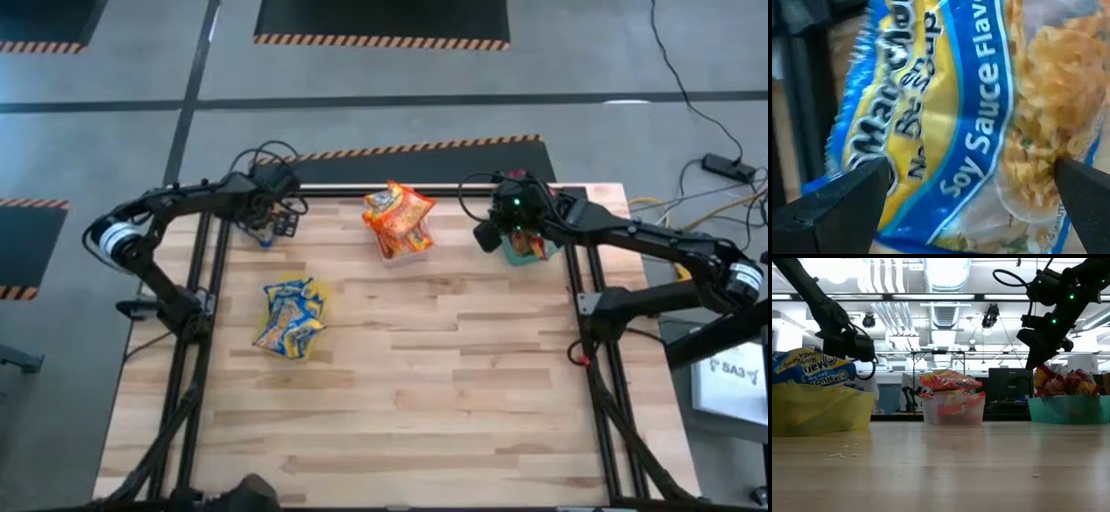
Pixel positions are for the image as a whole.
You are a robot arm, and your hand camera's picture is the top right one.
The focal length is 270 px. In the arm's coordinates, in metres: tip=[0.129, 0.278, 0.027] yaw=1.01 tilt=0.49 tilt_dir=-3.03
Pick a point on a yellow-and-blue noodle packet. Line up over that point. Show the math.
Yellow-and-blue noodle packet: at (988, 94)
Going straight down, the gripper lands at: (974, 168)
Error right in the picture ≈ 0.008 m
Error up in the picture ≈ 0.029 m
Picture right, in the arm's axes = (cos(yaw), sin(yaw)) = (cos(1.01), sin(1.01)) = (0.532, 0.847)
Picture up, in the arm's axes = (-sin(yaw), cos(yaw)) = (-0.847, 0.532)
Move = error right · picture right + error up · picture up = 0.008 · (0.532, 0.847) + 0.029 · (-0.847, 0.532) = (-0.020, 0.022) m
New position = tip + move = (0.129, 0.278) + (-0.020, 0.022) = (0.109, 0.300) m
Length of the move = √((-0.020)² + 0.022²) = 0.030 m
Lined up to begin with (within 0.02 m)? 0.030 ≥ 0.02, so no
